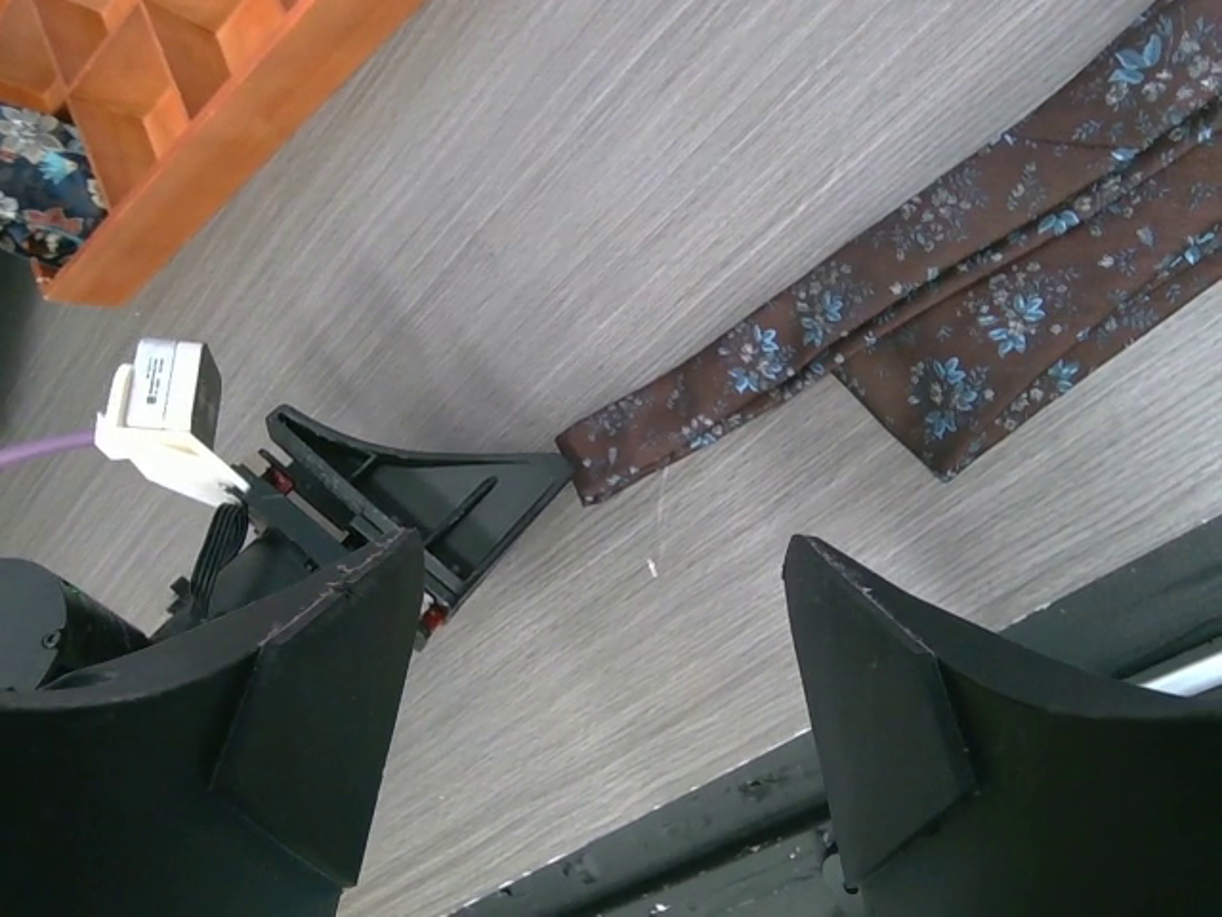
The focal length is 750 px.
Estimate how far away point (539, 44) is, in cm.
35.1
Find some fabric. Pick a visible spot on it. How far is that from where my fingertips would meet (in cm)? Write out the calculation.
Where the fingertips would meet: at (599, 548), depth ≈ 14.9 cm
Fabric: at (1051, 249), depth ≈ 25.7 cm
Ahead = object depth - fingertip depth = 25.7 - 14.9 = 10.8 cm
Right of the fingertips ≈ 15.5 cm
Down from the fingertips ≈ -9.0 cm
Total distance = sqrt(ahead^2 + right^2 + down^2) = sqrt(10.8^2 + 15.5^2 + (-9.0)^2) = 20.9 cm
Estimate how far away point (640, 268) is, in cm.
33.9
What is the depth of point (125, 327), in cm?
50.5
